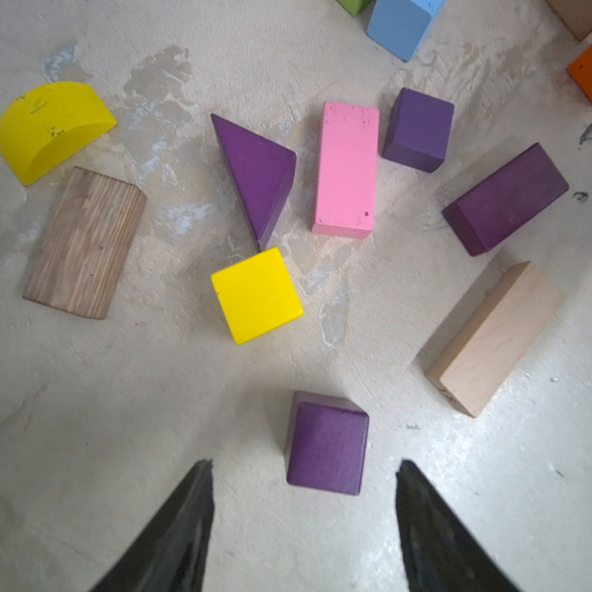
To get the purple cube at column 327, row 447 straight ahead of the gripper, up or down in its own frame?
down

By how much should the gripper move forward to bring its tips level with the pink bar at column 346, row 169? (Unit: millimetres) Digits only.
105

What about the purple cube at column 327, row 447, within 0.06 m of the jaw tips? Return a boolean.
True

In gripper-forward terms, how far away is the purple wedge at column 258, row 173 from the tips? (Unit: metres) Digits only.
0.084

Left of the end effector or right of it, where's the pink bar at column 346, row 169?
right

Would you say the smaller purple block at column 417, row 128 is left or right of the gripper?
right

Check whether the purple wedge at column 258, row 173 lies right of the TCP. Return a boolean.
False

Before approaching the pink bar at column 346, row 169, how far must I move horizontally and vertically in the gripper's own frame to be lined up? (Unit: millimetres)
19 to the right / 63 up

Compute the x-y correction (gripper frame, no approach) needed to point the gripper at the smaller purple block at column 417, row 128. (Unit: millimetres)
56 to the right / 80 up

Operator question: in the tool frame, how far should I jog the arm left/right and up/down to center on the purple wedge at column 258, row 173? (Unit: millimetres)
20 to the left / 65 up

